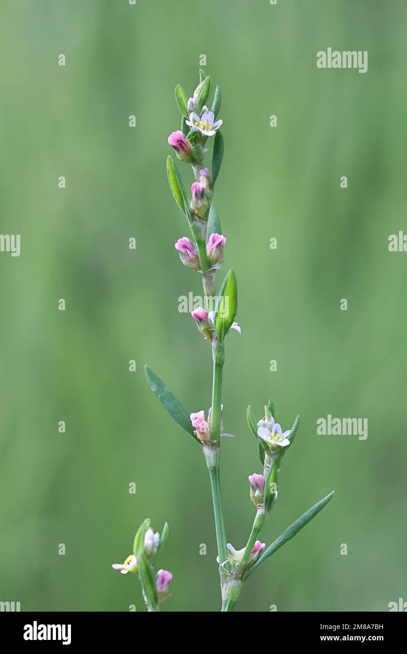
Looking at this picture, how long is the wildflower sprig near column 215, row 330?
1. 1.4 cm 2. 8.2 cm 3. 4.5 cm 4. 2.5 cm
2. 8.2 cm
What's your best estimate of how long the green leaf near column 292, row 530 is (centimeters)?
1.9 cm
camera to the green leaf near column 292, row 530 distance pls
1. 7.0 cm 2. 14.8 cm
2. 14.8 cm
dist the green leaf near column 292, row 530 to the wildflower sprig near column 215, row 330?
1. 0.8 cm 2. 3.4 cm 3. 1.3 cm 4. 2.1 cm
2. 3.4 cm
